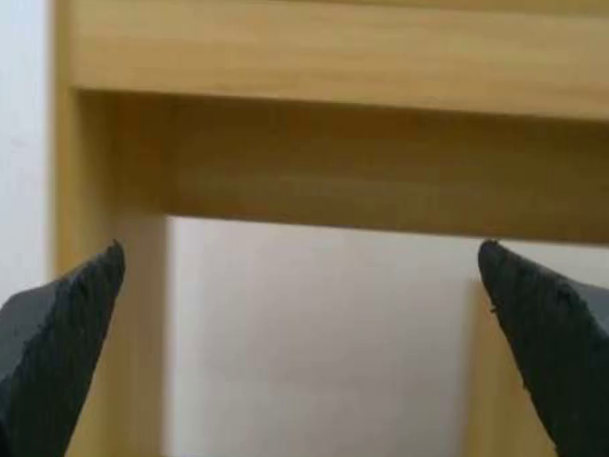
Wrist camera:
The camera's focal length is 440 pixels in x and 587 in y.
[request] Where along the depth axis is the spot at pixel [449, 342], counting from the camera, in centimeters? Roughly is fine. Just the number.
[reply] 112
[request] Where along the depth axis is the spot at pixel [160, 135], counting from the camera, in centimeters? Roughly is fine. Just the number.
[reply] 72
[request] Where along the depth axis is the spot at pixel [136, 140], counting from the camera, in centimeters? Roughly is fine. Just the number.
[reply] 61
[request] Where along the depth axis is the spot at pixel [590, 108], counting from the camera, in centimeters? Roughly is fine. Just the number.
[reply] 44
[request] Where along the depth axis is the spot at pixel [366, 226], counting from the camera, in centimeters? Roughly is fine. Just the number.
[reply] 81
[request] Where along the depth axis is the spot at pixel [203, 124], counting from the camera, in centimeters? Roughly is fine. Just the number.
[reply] 79
